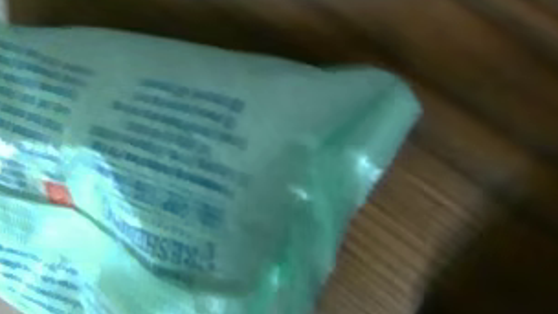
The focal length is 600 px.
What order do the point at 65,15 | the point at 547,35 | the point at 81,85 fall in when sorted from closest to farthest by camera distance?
the point at 547,35
the point at 81,85
the point at 65,15

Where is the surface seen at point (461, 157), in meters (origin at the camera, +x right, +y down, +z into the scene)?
(0.024, 0.000, 0.086)

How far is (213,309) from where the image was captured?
0.086m

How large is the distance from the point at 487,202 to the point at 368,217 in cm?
1.9

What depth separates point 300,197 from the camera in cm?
8.2

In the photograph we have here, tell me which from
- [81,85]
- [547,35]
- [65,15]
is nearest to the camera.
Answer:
[547,35]

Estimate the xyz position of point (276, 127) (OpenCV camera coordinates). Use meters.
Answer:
(-0.001, -0.004, 0.082)

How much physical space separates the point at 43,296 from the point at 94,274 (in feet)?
0.057

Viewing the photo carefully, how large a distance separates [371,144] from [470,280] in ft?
0.092

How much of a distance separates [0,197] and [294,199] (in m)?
0.056

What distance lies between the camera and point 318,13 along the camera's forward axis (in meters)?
0.088

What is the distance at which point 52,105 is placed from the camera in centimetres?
9.5

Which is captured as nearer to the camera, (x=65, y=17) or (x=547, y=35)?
(x=547, y=35)

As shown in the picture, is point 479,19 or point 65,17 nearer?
point 479,19

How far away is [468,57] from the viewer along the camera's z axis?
0.259ft

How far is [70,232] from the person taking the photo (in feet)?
0.320

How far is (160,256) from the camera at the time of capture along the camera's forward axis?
8.7cm

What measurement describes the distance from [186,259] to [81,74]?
35mm

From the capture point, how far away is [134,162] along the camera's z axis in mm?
87

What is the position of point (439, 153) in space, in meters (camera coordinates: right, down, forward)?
(0.022, -0.001, 0.087)

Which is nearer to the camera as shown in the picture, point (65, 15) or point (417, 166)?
point (417, 166)

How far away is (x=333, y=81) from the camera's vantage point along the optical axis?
84 mm

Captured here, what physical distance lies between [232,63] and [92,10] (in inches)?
1.70
